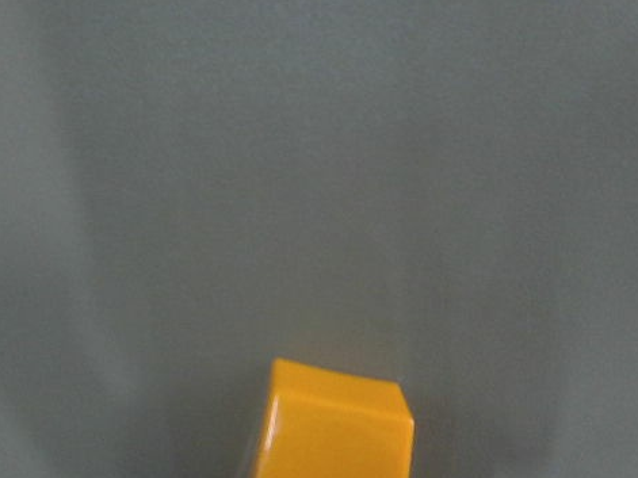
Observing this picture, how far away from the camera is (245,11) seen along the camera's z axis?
0.138 metres

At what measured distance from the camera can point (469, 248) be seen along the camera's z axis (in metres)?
0.150

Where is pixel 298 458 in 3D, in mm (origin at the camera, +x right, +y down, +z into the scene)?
(-4, 44, 127)

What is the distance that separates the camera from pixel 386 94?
0.467 feet

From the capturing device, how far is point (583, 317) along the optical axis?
0.154 metres

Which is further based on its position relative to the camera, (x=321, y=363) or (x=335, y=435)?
(x=321, y=363)

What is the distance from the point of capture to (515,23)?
0.141 metres

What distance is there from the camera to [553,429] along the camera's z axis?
0.521ft

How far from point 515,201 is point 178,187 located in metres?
0.078

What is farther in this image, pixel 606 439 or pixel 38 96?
pixel 606 439

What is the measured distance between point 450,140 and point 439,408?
0.065 meters

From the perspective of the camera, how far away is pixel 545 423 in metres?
0.158

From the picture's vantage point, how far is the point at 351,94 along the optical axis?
142 mm

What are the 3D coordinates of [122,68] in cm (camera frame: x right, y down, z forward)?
(-4.4, -3.9, 13.8)

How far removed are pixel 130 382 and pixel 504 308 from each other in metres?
0.092

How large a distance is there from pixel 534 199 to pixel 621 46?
38 millimetres

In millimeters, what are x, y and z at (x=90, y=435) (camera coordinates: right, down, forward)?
(-57, 49, 153)

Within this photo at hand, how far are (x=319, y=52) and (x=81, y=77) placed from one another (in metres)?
0.054

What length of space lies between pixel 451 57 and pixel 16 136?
0.100 m

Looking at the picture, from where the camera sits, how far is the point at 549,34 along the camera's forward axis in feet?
0.466

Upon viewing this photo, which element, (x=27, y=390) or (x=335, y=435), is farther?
(x=27, y=390)
